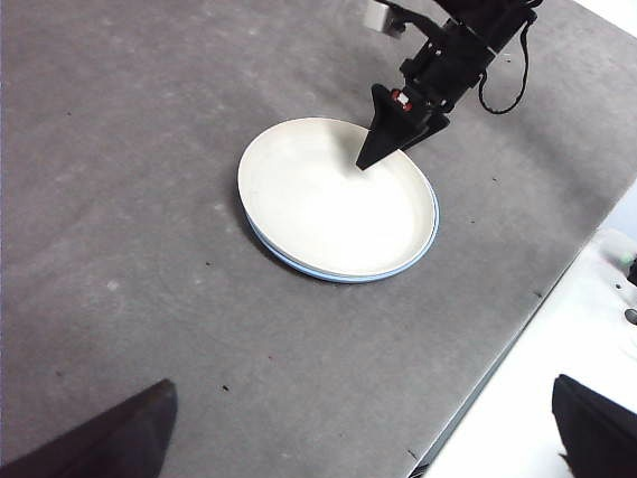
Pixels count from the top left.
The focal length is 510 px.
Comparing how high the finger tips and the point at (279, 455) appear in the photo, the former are higher.
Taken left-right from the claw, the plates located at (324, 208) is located 4.5 cm to the left.
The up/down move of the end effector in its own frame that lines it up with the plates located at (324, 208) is 5.3 cm down.
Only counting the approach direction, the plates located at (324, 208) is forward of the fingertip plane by 40.6 cm.
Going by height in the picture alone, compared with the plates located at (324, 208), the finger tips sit lower.
